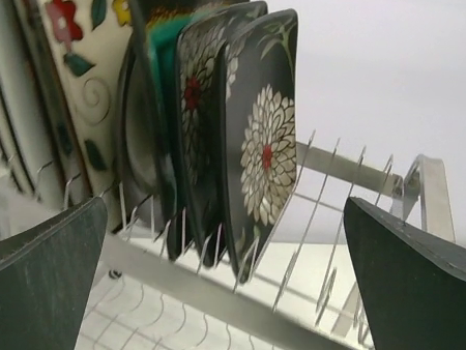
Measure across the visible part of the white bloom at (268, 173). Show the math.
Actual size ≈ 13.1 cm
Opposite edges: (268, 86), (268, 224)
Apparent size = 224 - 86 = 138 px
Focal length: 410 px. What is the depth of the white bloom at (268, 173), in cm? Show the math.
Depth = focal length · actual size / apparent size = 410 · 13.1 / 138 = 38.9 cm
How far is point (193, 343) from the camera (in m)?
0.594
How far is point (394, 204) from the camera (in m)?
0.445
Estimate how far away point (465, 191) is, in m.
0.878
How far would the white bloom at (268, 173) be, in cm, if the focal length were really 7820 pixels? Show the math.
Depth = focal length · actual size / apparent size = 7820 · 13.1 / 138 = 742.3 cm
